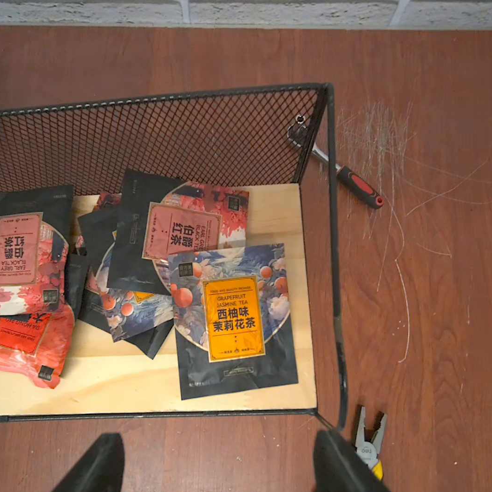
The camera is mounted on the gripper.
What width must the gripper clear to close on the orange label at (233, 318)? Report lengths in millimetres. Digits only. 37
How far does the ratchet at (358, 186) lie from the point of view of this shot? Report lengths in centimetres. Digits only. 39.2
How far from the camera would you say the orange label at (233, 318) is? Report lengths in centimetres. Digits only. 21.4
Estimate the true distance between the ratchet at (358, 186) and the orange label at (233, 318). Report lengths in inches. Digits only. 10.8
